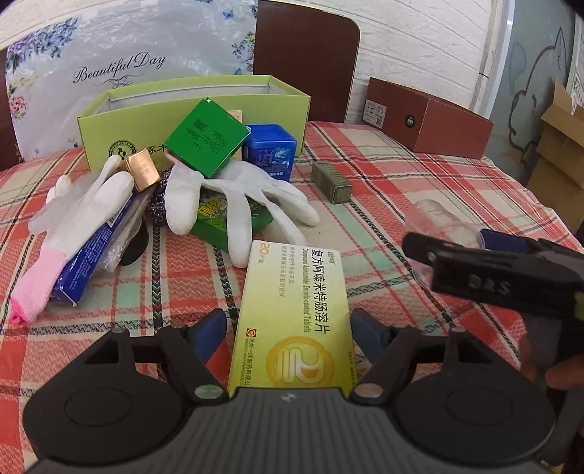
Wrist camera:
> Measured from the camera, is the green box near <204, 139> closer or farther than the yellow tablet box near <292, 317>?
farther
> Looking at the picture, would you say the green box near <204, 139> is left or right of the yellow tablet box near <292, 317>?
left
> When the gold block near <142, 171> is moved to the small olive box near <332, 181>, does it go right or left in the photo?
right
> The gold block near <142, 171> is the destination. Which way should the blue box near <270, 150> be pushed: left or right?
left
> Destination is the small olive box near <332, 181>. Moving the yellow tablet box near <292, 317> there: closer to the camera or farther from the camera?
farther
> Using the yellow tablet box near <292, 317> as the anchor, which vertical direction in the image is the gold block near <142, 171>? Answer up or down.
up
